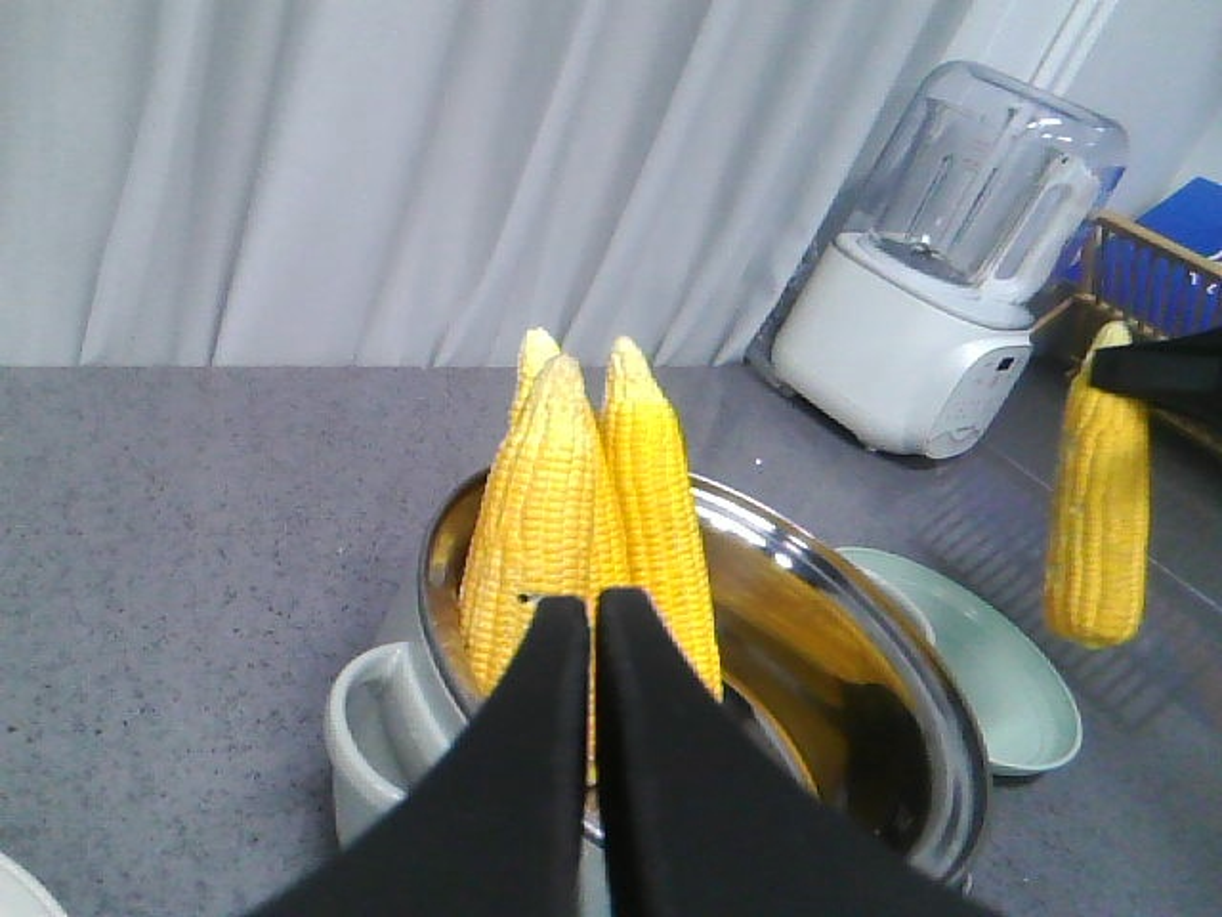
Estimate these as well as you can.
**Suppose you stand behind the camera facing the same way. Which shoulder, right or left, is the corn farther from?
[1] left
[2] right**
1

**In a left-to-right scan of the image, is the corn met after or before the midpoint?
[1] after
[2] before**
1

